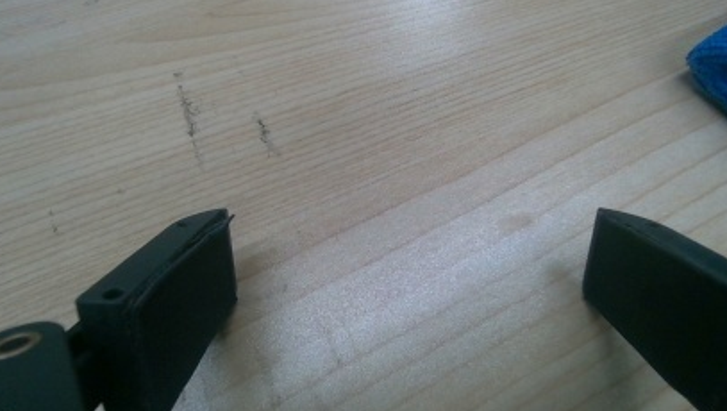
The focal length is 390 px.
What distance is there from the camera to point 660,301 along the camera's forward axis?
6.9 centimetres

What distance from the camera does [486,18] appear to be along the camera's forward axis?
0.144 metres

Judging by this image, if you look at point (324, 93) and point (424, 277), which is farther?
point (324, 93)

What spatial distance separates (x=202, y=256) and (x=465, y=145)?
81mm

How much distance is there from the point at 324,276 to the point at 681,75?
5.37 inches

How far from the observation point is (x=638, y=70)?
5.14 inches

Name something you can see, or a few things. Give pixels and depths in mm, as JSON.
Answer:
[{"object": "blue cloth", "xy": [722, 68], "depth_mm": 115}]

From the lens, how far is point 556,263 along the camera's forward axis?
10.1 cm

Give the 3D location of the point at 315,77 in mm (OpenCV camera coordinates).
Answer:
(-16, -43, 131)

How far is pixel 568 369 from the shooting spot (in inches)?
3.52

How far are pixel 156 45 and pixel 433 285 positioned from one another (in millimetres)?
128

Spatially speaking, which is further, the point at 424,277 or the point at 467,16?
the point at 467,16

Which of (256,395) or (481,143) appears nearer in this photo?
(256,395)

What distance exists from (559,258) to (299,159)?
3.06 inches

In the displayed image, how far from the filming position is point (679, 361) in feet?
0.218

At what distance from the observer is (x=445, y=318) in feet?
0.312

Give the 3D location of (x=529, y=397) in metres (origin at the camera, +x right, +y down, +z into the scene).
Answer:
(0.038, 0.043, 0.087)

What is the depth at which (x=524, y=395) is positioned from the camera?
87 millimetres
